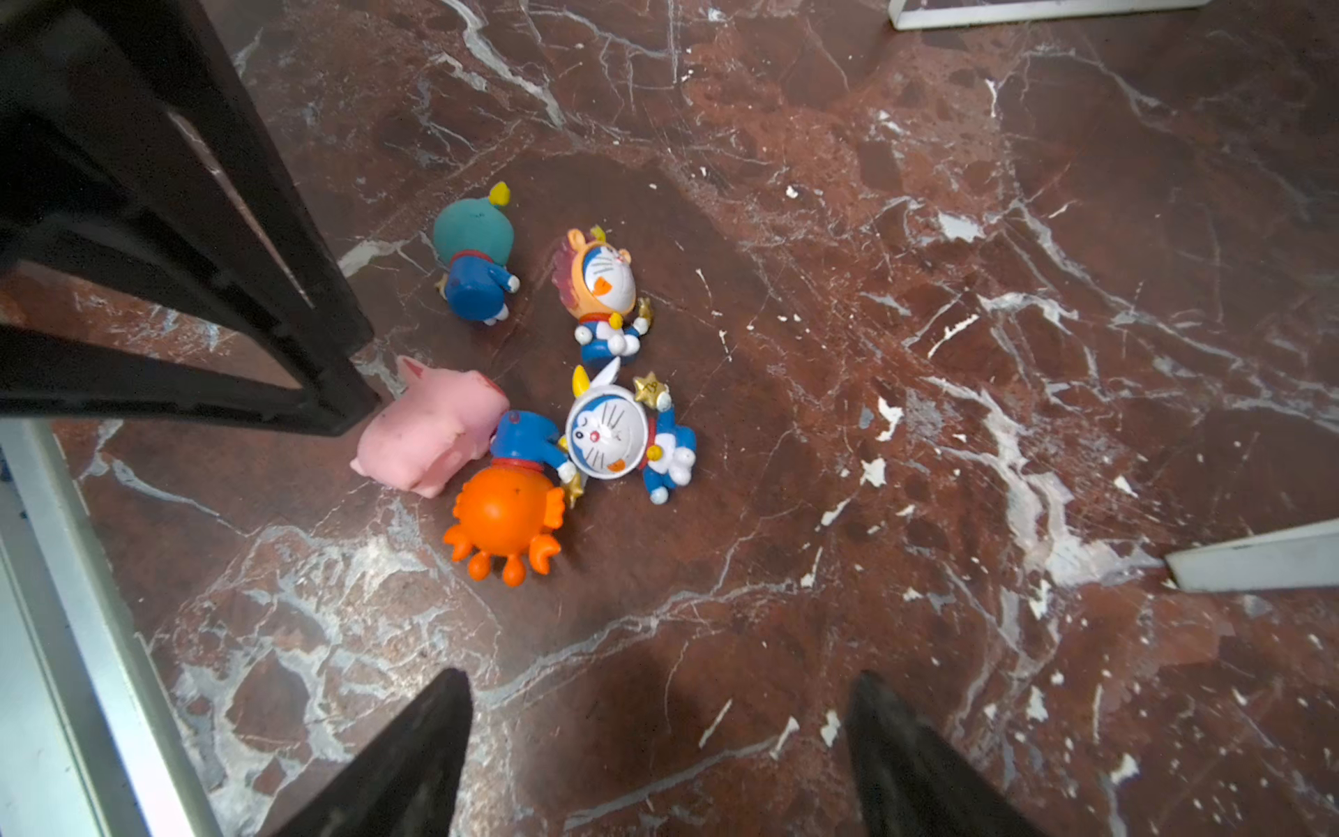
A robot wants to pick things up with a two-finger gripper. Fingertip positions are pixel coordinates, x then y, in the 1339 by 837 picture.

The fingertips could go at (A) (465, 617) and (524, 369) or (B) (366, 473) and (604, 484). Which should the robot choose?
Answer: A

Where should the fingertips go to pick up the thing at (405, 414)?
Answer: [[482, 624], [513, 361]]

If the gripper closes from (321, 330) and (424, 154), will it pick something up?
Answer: No

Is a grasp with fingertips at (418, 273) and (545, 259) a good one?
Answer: Yes

